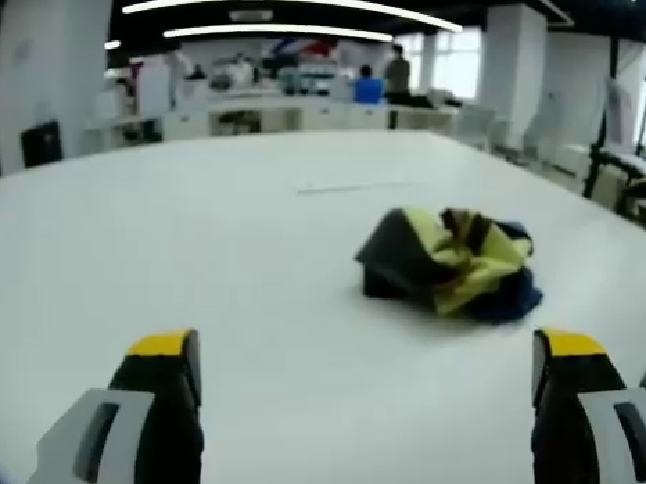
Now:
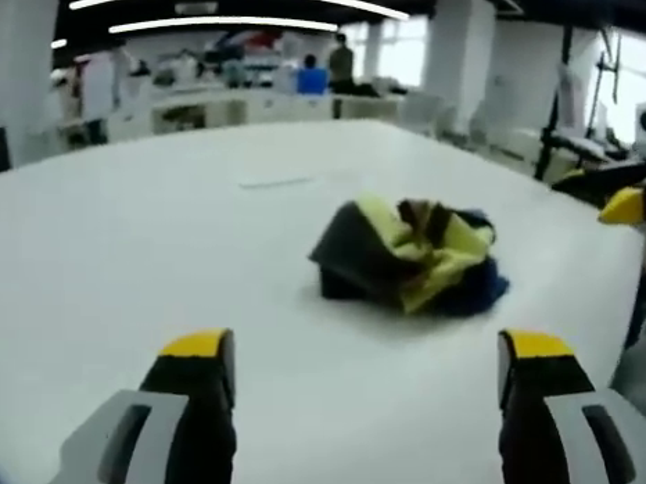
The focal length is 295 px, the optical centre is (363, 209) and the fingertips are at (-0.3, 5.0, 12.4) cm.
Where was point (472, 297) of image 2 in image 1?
[504, 306]
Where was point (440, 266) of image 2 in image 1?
[475, 273]
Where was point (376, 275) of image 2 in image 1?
[416, 277]
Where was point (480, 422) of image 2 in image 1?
[501, 424]
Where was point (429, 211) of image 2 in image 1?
[469, 220]
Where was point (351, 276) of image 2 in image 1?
[393, 277]
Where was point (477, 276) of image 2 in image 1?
[512, 285]
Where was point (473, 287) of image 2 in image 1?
[507, 296]
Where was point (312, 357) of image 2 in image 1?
[348, 350]
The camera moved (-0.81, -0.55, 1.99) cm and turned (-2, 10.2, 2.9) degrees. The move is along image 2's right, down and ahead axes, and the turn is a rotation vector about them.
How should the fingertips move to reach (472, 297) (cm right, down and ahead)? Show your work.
In image 1: (504, 306)
Lens distortion: too large to triangulate
Depth by eye ≈ 27.8 cm
Right of the camera ≈ 11.1 cm
Down from the camera ≈ 9.0 cm
Offset = (right, down, depth) - fingertips = (11.1, 9.0, 27.8) - (-0.3, 5.0, 12.4) = (11.4, 4.0, 15.4) cm
Between the fingers? no
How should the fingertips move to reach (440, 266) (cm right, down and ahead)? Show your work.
In image 1: (475, 273)
Lens distortion: too large to triangulate
Depth by eye ≈ 26.3 cm
Right of the camera ≈ 7.1 cm
Down from the camera ≈ 5.4 cm
Offset = (right, down, depth) - fingertips = (7.1, 5.4, 26.3) - (-0.3, 5.0, 12.4) = (7.4, 0.4, 13.9) cm
Between the fingers? no
